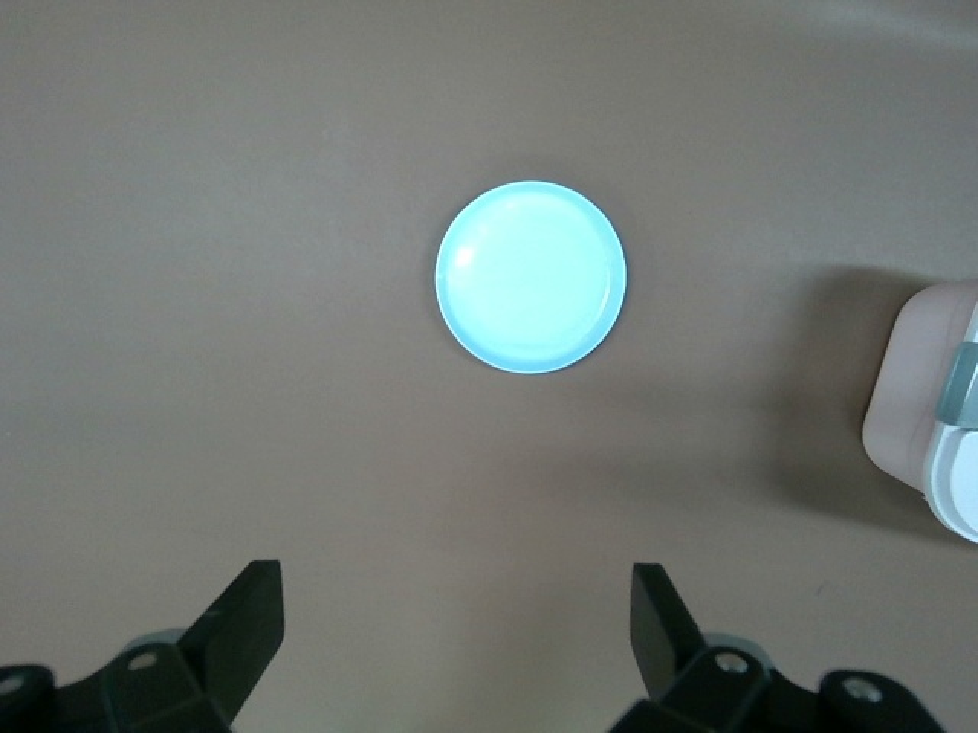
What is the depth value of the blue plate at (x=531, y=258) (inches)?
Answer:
The depth is 23.2 inches.
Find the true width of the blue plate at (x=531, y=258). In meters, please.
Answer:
About 0.186 meters across.
